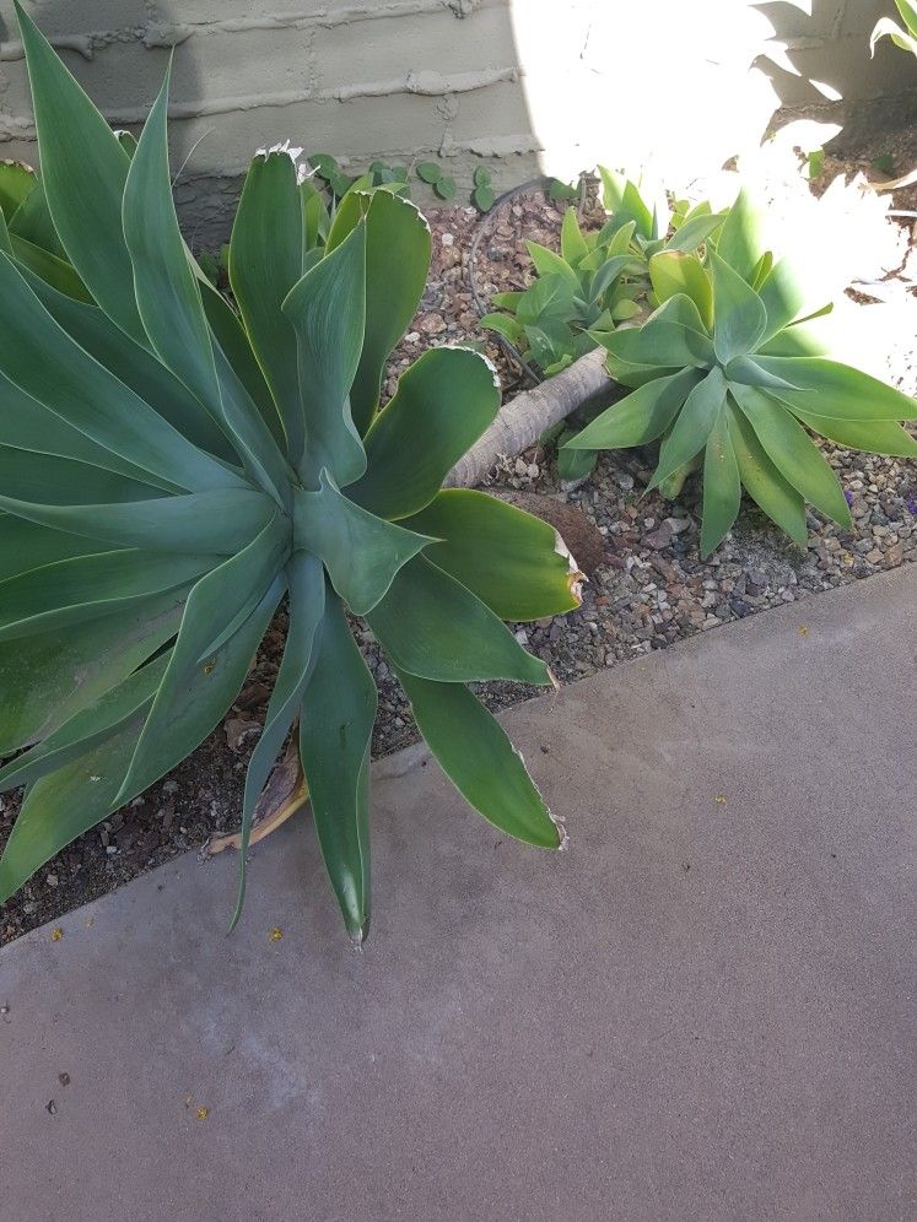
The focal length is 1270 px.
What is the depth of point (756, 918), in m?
1.491
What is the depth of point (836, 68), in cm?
205.8
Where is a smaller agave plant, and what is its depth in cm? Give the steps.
Pixel: (594, 275)
Endpoints: (513, 344), (707, 204)
Span in pixels = √((707 - 513)² + (344 - 204)²) = 239 px
Physical span ≈ 34.1 cm
Distance from the camera = focal length × physical span / span in pixels = 1270 × 34.1 / 239 = 181.2 cm
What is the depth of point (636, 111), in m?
2.036
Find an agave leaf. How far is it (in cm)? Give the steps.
Pixel: (285, 692)
Endpoints: (230, 928), (314, 556)
Span in pixels = √((314 - 230)² + (928 - 556)²) = 381 px
Physical span ≈ 38.8 cm
Distance from the camera = focal length × physical span / span in pixels = 1270 × 38.8 / 381 = 129.3 cm
